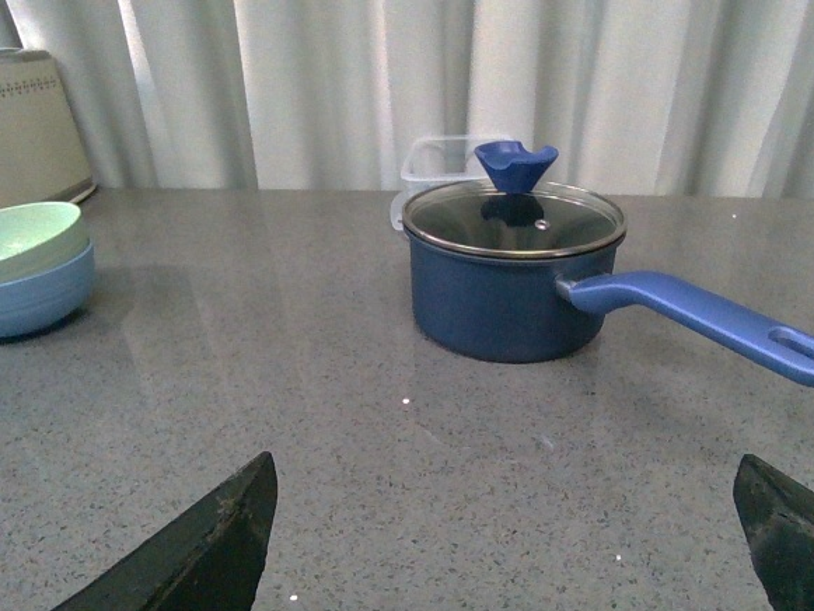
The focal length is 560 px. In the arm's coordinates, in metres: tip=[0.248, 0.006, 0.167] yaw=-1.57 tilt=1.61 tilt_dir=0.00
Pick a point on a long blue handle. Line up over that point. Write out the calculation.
Long blue handle: pixel (706, 324)
Where the gripper would land: below the image
Gap right in the image ≈ 0.119 m
Gap up in the image ≈ 0.171 m
Image right, in the arm's axes = (cos(yaw), sin(yaw)) = (cos(-1.57), sin(-1.57)) = (0.001, -1.000)
Image up, in the arm's axes = (-sin(yaw), cos(yaw)) = (1.000, 0.001)
Move = gap right × image right + gap up × image up = 0.119 × (0.001, -1.000) + 0.171 × (1.000, 0.001) = (0.171, -0.119) m
New position = tip + move = (0.248, 0.006) + (0.171, -0.119) = (0.419, -0.113) m
Length of the move = √(0.171² + (-0.119)²) = 0.208 m
Lined up to begin with (within 0.02 m)? 0.208 ≥ 0.02, so no
